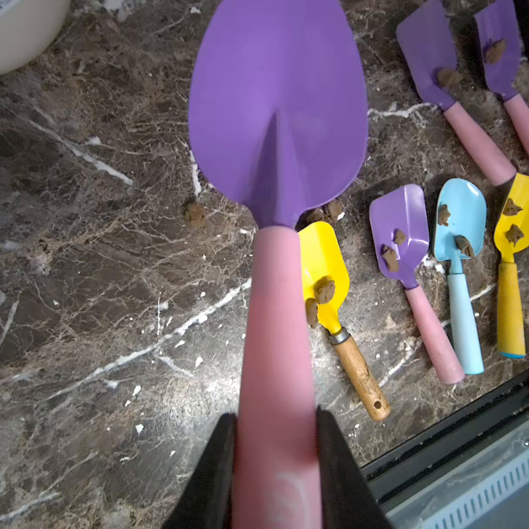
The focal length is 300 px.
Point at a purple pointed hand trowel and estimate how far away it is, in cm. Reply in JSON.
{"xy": [278, 105], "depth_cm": 11.6}
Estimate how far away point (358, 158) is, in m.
0.116
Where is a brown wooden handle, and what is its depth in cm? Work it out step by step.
Location: (370, 392)
Edge pixels: (342, 342), (384, 418)
Apparent size = sqrt((384 - 342)**2 + (418 - 342)**2) = 87 px
Physical size ~ 7.8 cm
Depth = focal length * physical size / apparent size = 300 * 7.8 / 87 = 26.9 cm
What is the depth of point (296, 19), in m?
0.113
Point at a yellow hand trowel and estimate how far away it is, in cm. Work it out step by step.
Location: (322, 265)
Edge pixels: (306, 227), (360, 398)
Apparent size = sqrt((360 - 306)**2 + (398 - 227)**2) = 179 px
Physical size ~ 16.6 cm
Depth = focal length * physical size / apparent size = 300 * 16.6 / 179 = 27.8 cm
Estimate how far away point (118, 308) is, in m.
0.248
